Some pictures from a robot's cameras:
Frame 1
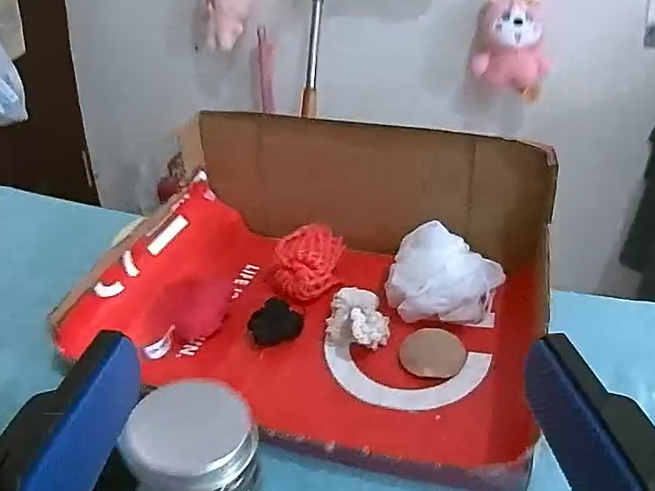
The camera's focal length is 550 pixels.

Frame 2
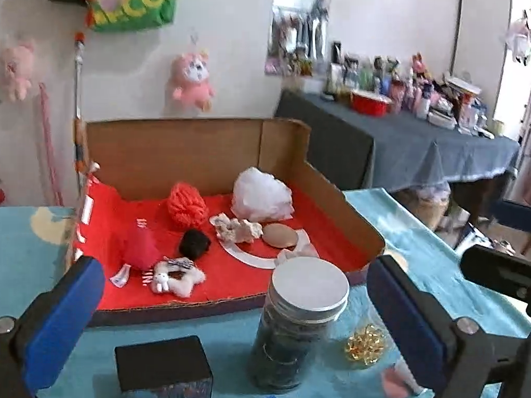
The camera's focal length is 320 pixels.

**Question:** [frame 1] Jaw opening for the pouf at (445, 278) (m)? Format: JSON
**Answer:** {"estimate_m": 0.091}

